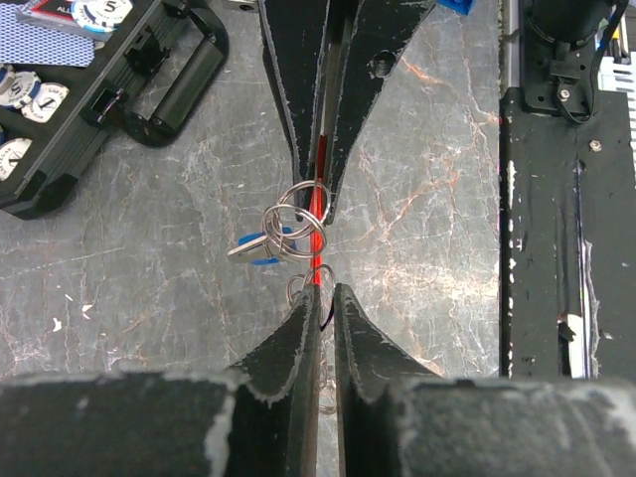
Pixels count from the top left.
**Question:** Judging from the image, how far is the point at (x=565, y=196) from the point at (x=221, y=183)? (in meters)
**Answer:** About 0.30 m apart.

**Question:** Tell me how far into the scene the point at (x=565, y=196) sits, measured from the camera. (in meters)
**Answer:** It's 0.37 m away.

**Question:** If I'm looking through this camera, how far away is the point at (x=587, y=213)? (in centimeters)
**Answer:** I'd say 36 cm.

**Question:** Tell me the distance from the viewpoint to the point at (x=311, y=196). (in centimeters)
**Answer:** Approximately 18 cm.

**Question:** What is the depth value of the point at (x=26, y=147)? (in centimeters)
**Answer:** 34 cm or so.

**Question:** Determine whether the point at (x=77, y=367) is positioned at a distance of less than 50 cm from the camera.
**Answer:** Yes.

